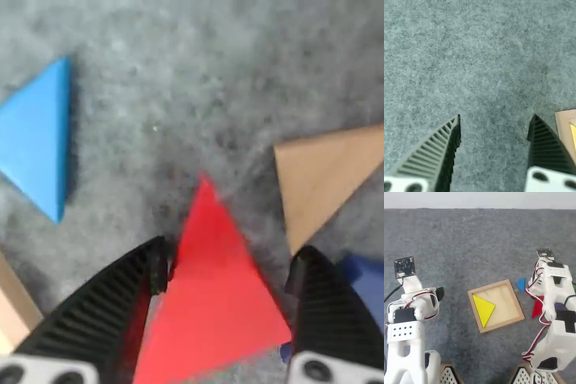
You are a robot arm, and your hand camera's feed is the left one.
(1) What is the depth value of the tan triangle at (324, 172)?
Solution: 4 inches or so.
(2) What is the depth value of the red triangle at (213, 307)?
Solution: 5 inches or so.
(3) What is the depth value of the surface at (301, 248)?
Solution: 4 inches or so.
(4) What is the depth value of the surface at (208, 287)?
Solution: 5 inches or so.
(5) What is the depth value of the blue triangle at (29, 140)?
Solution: 4 inches or so.
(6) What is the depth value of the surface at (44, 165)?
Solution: 4 inches or so.
